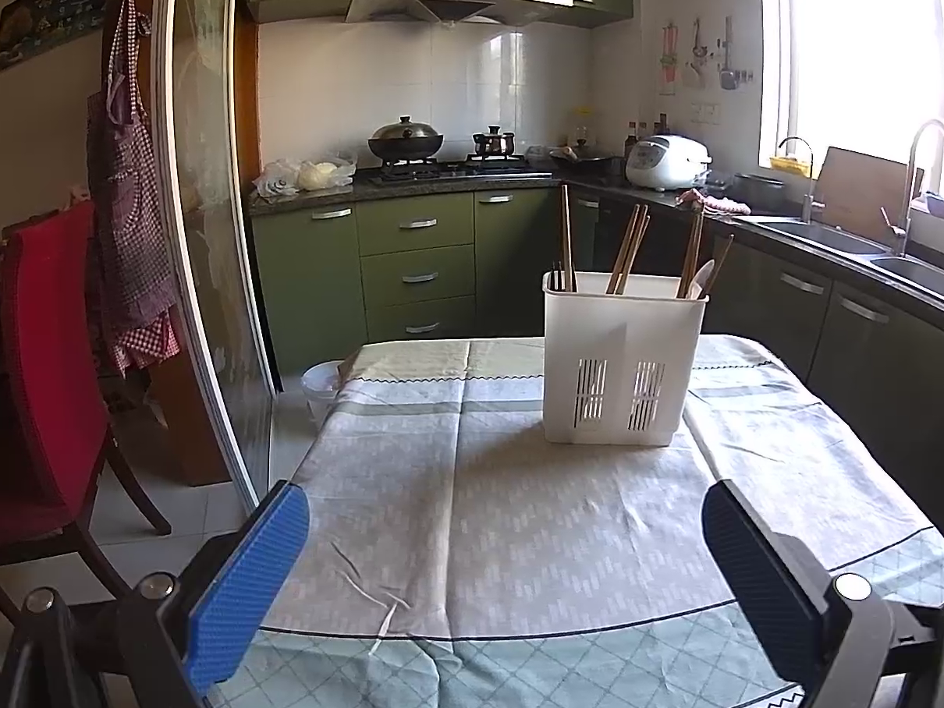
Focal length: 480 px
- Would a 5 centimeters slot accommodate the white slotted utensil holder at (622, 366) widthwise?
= no
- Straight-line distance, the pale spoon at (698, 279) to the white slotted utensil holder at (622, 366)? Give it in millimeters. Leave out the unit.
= 108
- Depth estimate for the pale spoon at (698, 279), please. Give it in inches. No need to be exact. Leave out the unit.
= 16
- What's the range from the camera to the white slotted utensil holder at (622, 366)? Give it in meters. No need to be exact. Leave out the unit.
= 0.41
